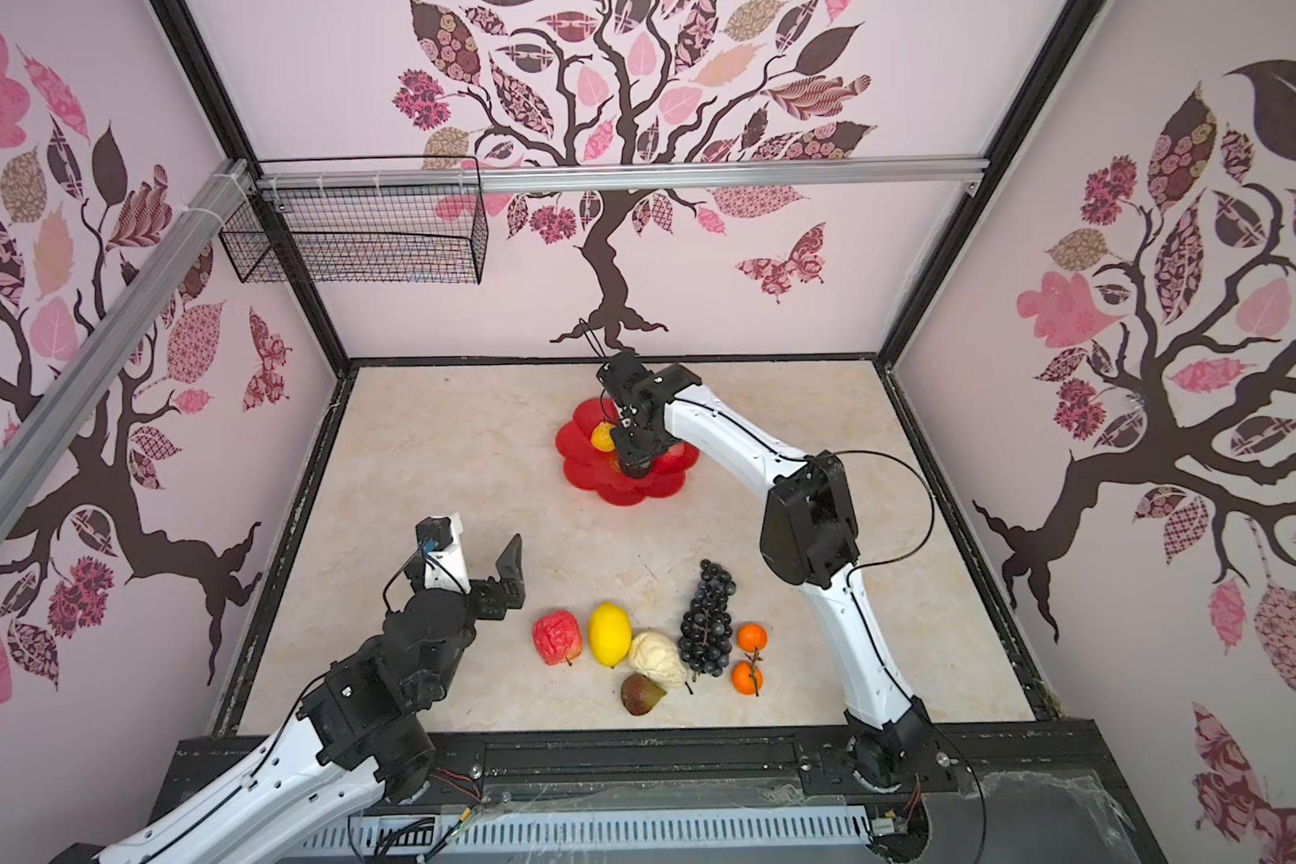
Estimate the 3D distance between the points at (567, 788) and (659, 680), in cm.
17.7
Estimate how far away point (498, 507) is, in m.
1.01
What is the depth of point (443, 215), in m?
0.96
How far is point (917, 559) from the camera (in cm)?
57.8
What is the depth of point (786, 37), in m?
0.81
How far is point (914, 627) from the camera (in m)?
0.87
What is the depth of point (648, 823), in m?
0.72
